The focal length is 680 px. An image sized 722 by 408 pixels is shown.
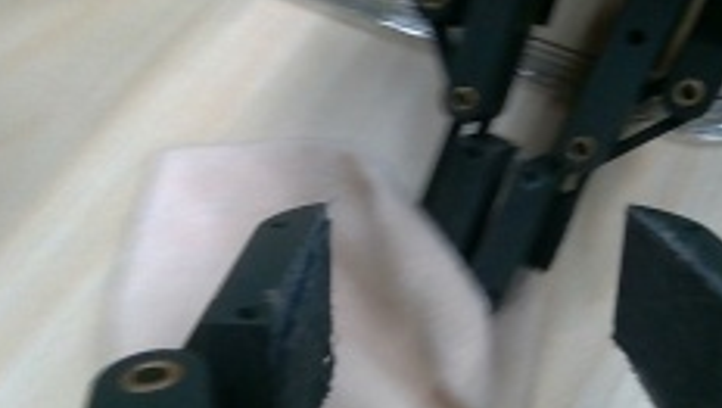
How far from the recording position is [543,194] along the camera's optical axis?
0.15m

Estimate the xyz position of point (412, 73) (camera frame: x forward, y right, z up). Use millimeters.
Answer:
(216, 17, 42)

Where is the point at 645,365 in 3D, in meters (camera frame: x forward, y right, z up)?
(0.090, 0.039, -0.022)

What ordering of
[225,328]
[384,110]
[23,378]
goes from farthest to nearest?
1. [384,110]
2. [23,378]
3. [225,328]

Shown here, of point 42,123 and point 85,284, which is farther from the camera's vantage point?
point 42,123

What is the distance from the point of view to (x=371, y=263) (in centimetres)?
15.3

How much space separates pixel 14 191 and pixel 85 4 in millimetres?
79

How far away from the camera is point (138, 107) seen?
0.21 m

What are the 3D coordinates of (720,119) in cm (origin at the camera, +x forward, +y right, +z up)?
(19.5, 10.9, 2.5)

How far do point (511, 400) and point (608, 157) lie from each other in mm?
60

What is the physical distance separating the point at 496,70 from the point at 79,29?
15.4 cm

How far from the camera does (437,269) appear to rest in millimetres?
145

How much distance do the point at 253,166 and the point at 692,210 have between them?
12.1 cm

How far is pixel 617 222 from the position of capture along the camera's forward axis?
180 millimetres

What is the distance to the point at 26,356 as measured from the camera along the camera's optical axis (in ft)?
0.55

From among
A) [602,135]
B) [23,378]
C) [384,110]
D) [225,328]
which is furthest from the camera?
[384,110]

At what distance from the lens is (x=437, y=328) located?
0.14 metres

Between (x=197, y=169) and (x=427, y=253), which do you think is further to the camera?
(x=197, y=169)

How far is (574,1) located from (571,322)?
4.81 inches

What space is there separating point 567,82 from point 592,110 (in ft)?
0.25

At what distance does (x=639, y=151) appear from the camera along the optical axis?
0.633 feet

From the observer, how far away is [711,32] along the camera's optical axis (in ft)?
0.42
